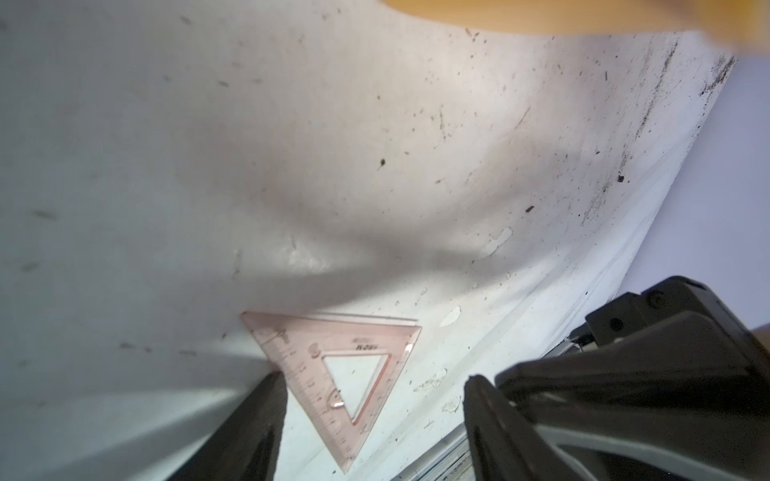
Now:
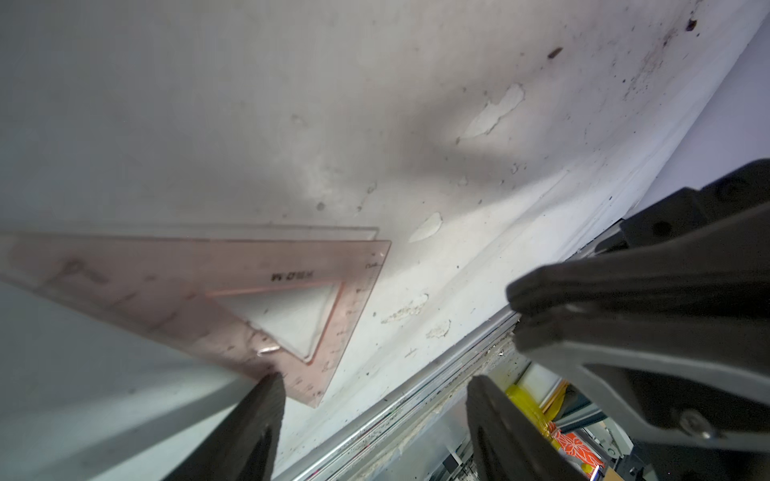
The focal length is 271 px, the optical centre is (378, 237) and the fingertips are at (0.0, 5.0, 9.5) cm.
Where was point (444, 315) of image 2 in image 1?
[456, 390]
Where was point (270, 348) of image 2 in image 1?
[338, 404]
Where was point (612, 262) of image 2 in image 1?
[569, 361]
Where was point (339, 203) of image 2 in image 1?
[406, 301]
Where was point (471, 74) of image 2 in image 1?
[482, 226]
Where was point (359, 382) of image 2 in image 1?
[389, 447]
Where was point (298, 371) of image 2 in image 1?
[346, 430]
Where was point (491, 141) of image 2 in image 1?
[493, 260]
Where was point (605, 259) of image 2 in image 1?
[565, 358]
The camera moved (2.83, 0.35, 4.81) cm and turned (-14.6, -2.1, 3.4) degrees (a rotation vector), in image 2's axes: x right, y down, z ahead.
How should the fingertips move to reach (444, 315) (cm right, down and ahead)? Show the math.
In image 1: (456, 390)
Lens distortion: small
Without the rotation = (456, 390) rotated by (14.6, 2.1, -3.4) degrees = (465, 305)
Shift in x = 465 - 444 = 21 px
Pixels from centre = 465 - 378 = 87 px
Depth = (focal length * move right - pixels from centre * move ahead) / shift = (271 * 2.83 - 87 * 4.81) / 21 = (766.93 - 418.47) / 21 = 348.46 / 21 = 16.6 cm
Right of the camera ≈ 4.0 cm
Down from the camera ≈ 4.5 cm
From the fingertips = (right, down, depth) - fingertips = (4.0, 4.5, 16.6) - (0.0, 5.0, 9.5) = (4.0, -0.5, 7.1) cm
Between the fingers? no
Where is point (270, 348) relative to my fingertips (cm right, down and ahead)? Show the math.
In image 1: (338, 404)
Lens distortion: small
Without the rotation = (338, 404) rotated by (14.6, 2.1, -3.4) degrees = (359, 321)
Shift in x = 359 - 270 = 89 px
Pixels from centre = 359 - 378 = -19 px
Depth = (focal length * move right - pixels from centre * move ahead) / shift = (271 * 2.83 - (-19) * 4.81) / 89 = (766.93 - (-91.39)) / 89 = 858.32 / 89 = 9.6 cm
Right of the camera ≈ -3.9 cm
Down from the camera ≈ 3.7 cm
From the fingertips = (right, down, depth) - fingertips = (-3.9, 3.7, 9.6) - (0.0, 5.0, 9.5) = (-3.9, -1.3, 0.1) cm
Between the fingers? maybe
